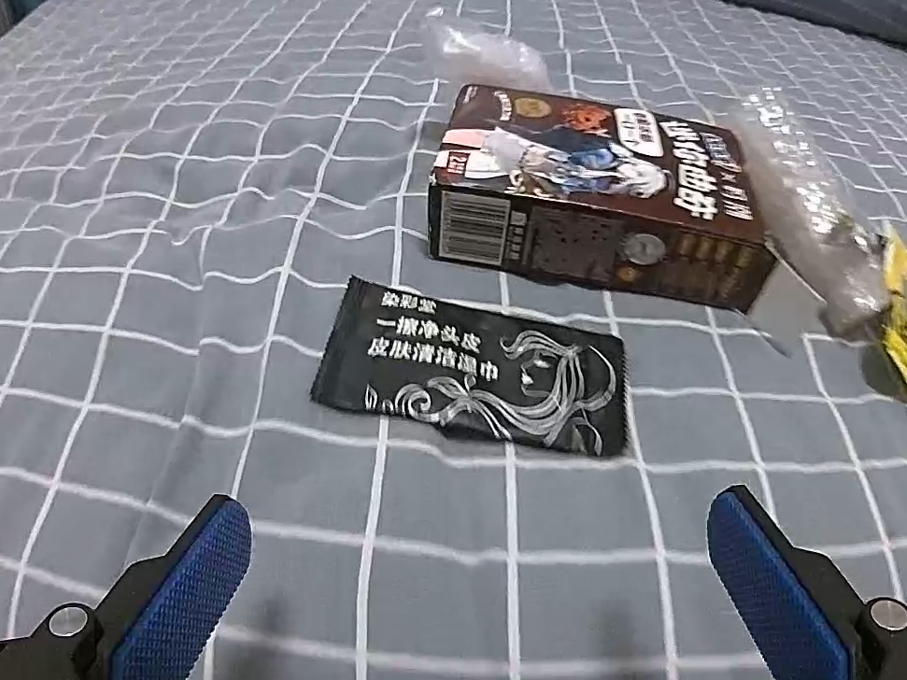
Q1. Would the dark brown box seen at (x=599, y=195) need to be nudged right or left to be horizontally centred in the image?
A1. Left

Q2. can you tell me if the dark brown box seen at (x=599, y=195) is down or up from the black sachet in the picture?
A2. Up

